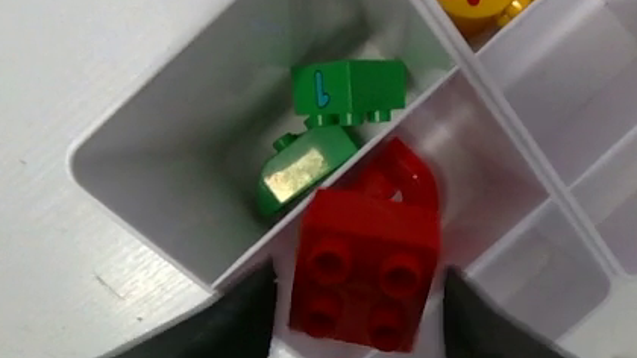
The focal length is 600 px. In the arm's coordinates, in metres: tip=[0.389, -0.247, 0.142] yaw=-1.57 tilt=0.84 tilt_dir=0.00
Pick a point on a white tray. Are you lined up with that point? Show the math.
White tray: at (147, 146)
Spot straight below the gripper: (356, 273)
Gap right in the image ≈ -0.063 m
Gap up in the image ≈ 0.033 m
Image right, in the arm's axes = (cos(yaw), sin(yaw)) = (cos(-1.57), sin(-1.57)) = (0.001, -1.000)
Image up, in the arm's axes = (-sin(yaw), cos(yaw)) = (1.000, 0.001)
Move = gap right × image right + gap up × image up = -0.063 × (0.001, -1.000) + 0.033 × (1.000, 0.001) = (0.033, 0.063) m
Goal = tip + move = (0.389, -0.247) + (0.033, 0.063) = (0.422, -0.184) m
Length of the move = √(0.033² + 0.063²) = 0.071 m
Lined up (within 0.02 m)? 0.071 ≥ 0.02, so no
